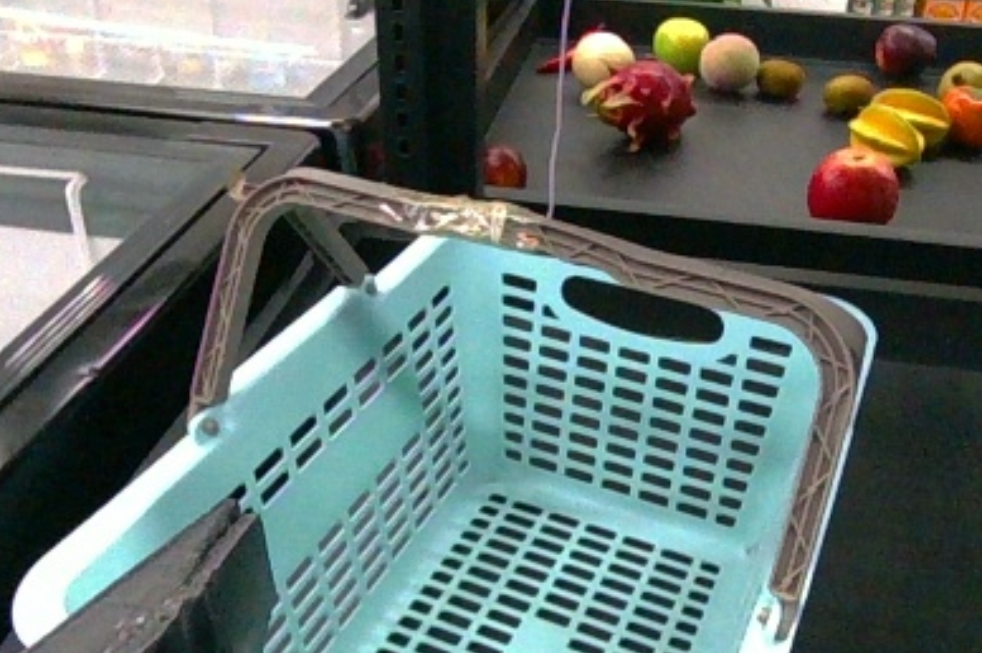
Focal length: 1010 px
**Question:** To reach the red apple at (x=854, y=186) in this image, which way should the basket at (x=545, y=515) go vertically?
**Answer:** up

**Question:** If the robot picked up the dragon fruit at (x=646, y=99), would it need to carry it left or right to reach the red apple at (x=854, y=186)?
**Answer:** right

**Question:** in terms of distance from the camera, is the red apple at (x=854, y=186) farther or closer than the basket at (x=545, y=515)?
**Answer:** farther

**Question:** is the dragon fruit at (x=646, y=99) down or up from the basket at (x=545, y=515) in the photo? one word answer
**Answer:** up

